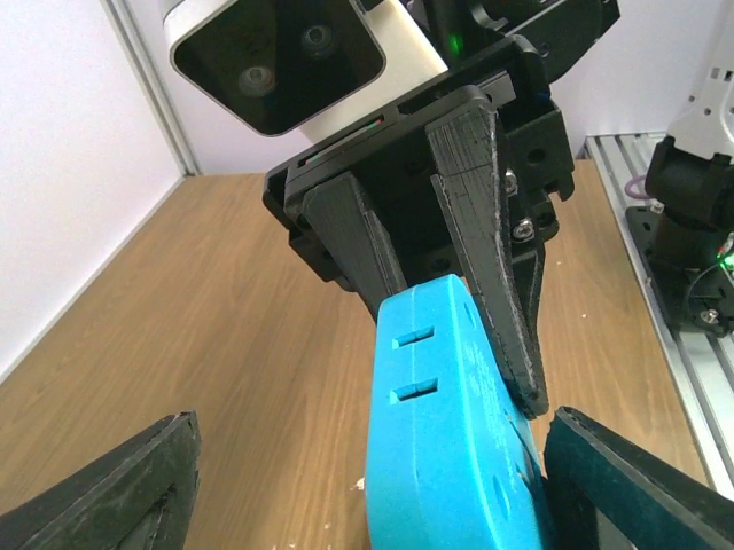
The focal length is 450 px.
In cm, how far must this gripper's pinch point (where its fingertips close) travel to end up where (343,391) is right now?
35.3

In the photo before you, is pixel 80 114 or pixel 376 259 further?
pixel 80 114

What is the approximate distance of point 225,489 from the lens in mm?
382

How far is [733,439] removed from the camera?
1.152 ft

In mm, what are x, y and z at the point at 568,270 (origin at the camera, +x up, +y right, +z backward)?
(10, 233, -514)

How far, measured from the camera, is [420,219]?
15.9 cm

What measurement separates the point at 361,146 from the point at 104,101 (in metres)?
0.72

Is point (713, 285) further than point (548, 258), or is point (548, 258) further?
point (548, 258)

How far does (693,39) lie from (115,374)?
0.86 meters

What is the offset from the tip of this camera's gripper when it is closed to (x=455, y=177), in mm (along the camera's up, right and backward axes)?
(61, 23, -23)

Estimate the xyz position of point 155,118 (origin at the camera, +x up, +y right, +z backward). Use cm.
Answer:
(29.0, -37.7, -80.2)

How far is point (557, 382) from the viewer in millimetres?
411

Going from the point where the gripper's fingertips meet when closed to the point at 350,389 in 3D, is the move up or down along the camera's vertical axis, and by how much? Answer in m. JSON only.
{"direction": "down", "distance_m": 0.073}

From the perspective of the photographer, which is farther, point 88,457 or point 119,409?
point 119,409

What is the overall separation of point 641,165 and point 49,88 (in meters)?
0.83

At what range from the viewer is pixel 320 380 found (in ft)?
1.48

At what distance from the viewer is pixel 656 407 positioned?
1.243ft

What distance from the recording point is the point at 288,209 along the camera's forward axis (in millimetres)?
148

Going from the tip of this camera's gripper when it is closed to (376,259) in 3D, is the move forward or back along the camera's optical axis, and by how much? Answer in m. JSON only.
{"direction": "forward", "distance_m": 0.028}

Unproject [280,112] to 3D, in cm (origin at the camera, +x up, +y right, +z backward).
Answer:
(4.5, -2.3, -12.2)

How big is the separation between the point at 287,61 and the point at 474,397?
0.09 metres

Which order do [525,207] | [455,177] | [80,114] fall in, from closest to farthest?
[455,177]
[525,207]
[80,114]

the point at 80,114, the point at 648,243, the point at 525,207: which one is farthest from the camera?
the point at 80,114

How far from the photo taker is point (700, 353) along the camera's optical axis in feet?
1.35

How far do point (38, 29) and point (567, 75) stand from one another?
73.2 centimetres

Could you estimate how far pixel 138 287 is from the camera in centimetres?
61.4

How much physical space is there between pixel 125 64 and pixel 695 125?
791 millimetres
